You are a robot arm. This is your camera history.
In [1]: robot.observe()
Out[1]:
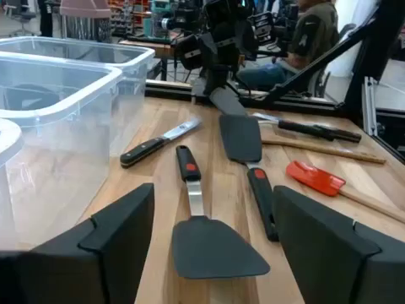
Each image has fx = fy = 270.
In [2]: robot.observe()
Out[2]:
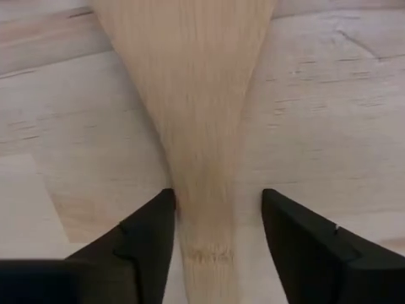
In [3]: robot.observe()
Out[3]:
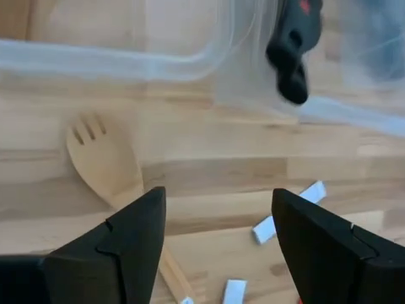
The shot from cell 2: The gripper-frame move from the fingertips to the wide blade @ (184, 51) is one centimetre to the left, six centimetres up and two centimetres back.
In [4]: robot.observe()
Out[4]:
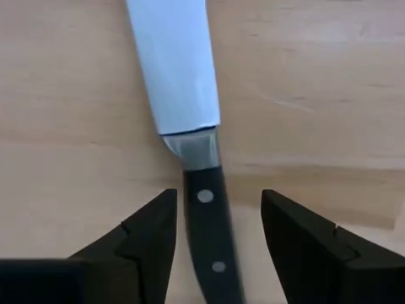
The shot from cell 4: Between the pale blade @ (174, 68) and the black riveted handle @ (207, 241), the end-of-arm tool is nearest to the black riveted handle.
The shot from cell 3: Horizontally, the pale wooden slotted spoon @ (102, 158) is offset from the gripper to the left.
